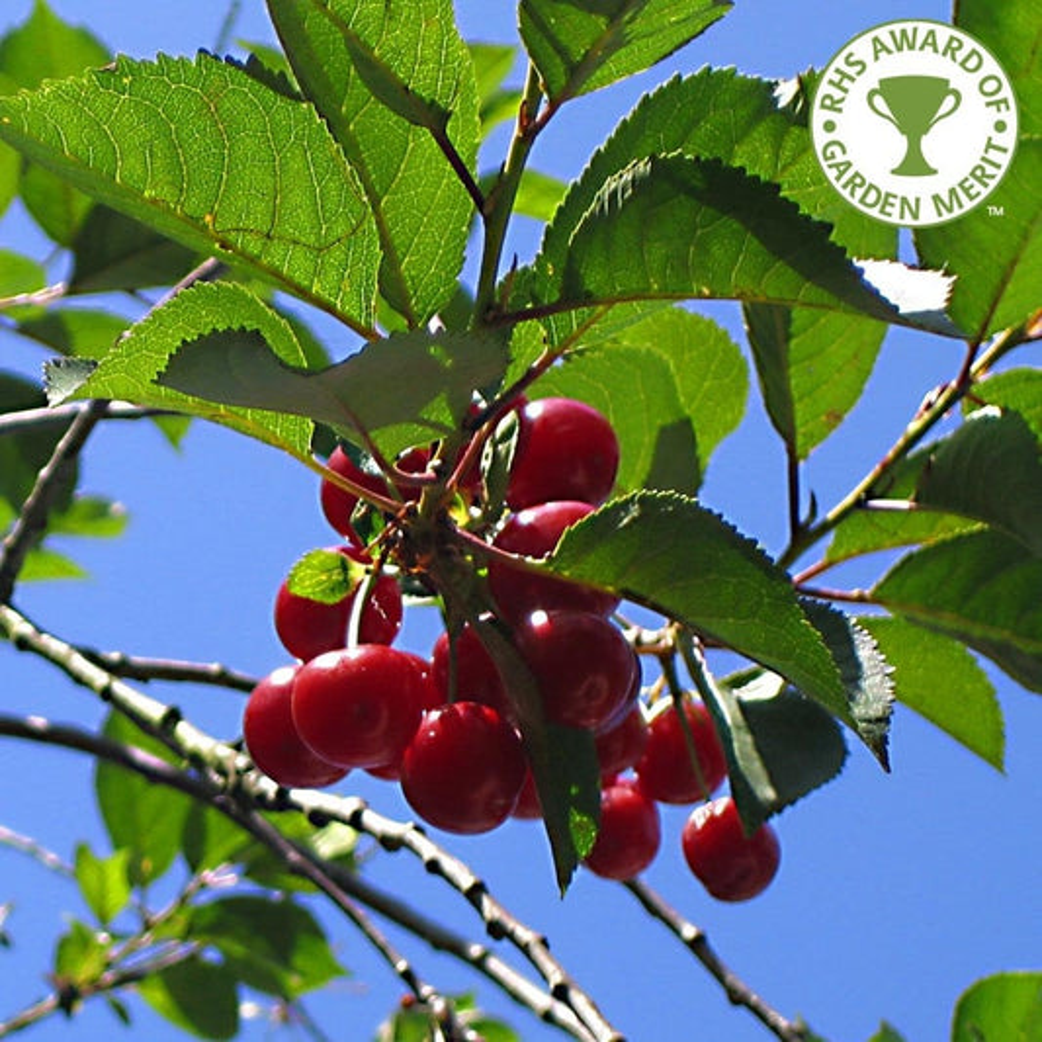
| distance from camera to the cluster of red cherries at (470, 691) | 0.347m |
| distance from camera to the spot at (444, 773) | 0.329m |
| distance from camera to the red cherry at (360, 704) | 0.329m |
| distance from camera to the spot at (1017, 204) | 0.365m |
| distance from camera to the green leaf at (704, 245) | 0.287m |
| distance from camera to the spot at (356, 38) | 0.299m |
